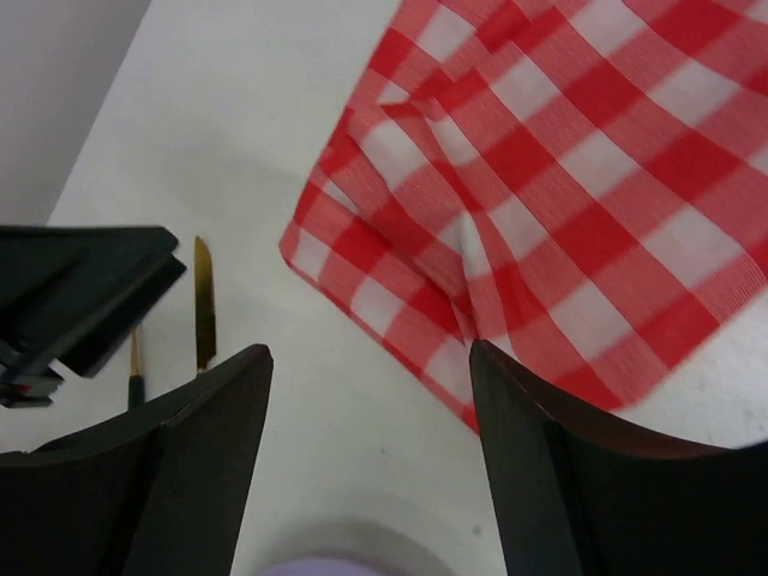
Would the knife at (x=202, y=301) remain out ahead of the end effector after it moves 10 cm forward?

Yes.

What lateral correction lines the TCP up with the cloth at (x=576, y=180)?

The left-right offset of the cloth at (x=576, y=180) with respect to the end effector is 11.2 cm to the right.

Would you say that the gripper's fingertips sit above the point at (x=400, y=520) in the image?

Yes.

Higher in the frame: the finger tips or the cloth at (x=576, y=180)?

The cloth at (x=576, y=180) is higher in the frame.

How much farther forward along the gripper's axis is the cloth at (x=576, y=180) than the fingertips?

Along where the gripper points, the separation between its tips and the cloth at (x=576, y=180) is 13.5 cm.

